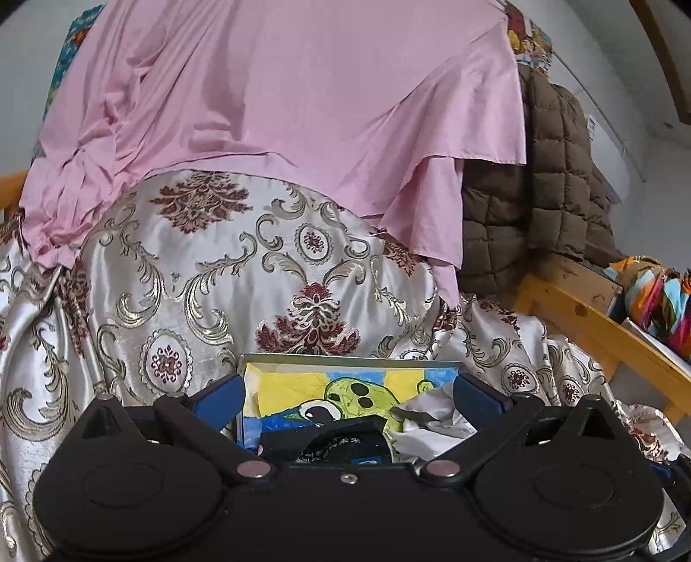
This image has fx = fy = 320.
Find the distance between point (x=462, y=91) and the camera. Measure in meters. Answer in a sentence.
The estimated depth of point (x=462, y=91) from the camera is 0.652 meters.

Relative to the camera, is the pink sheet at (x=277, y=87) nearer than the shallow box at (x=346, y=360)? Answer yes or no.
no

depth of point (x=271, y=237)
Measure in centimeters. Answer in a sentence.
Along the camera's viewing axis, point (x=271, y=237) is 47.6 centimeters out.

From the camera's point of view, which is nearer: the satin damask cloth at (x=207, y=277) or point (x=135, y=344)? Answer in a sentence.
Of the satin damask cloth at (x=207, y=277) and point (x=135, y=344), the shallower in depth is point (x=135, y=344).

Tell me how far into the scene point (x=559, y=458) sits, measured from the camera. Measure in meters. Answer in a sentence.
Relative to the camera, point (x=559, y=458) sits at a depth of 0.056 meters.

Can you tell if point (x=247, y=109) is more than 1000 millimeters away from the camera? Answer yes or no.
no

